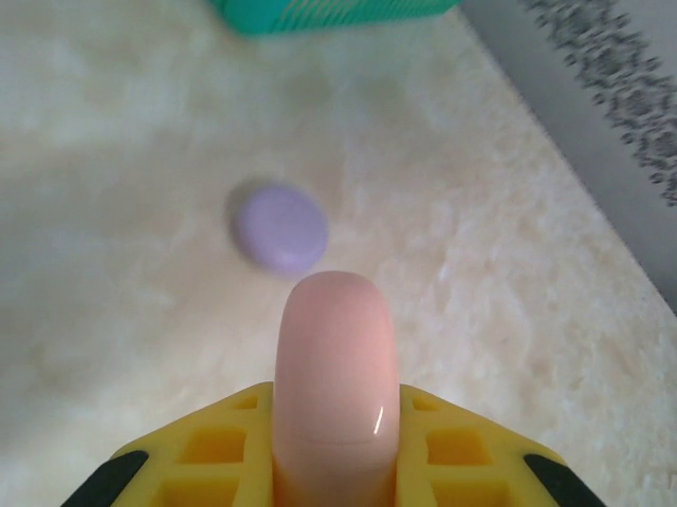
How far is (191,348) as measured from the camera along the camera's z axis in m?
0.184

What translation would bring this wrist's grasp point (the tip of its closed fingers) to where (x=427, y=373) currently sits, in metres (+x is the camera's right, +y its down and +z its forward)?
(0.057, 0.036, 0.155)

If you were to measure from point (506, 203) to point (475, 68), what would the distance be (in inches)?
6.87

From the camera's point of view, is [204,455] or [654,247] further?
[654,247]

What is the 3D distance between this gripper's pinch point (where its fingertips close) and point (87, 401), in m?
0.114

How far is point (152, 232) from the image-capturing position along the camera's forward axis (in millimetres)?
194

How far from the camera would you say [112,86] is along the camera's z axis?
0.212 m

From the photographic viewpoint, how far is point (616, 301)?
0.412 m

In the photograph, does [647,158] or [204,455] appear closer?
[204,455]

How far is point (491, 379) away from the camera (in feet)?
0.902

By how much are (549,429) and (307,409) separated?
11.27 inches

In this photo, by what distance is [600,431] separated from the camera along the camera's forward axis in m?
0.317

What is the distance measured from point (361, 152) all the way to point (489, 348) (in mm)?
163

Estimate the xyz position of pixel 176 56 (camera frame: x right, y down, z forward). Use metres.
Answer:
(-0.091, -0.117, 0.241)

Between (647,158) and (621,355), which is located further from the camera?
(647,158)

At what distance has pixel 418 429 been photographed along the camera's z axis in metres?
0.074

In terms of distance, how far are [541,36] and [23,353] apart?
60.4 centimetres

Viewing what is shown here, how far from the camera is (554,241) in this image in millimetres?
394

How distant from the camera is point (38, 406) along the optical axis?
0.148 meters

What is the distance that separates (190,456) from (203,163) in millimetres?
180

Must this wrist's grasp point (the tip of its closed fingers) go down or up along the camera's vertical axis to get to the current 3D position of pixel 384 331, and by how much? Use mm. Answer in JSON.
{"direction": "up", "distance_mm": 21}

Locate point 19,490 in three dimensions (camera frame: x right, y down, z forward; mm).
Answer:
(-104, 78, 137)

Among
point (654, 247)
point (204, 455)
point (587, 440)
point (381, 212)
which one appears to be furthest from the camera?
point (654, 247)

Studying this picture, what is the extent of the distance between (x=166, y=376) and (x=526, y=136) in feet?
1.425

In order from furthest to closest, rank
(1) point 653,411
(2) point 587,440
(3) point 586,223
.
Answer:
(3) point 586,223 → (1) point 653,411 → (2) point 587,440

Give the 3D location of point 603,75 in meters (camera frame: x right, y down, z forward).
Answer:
(0.324, -0.216, 0.490)

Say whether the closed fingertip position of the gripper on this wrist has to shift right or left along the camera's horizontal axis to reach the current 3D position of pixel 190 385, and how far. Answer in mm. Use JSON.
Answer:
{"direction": "left", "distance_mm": 61}
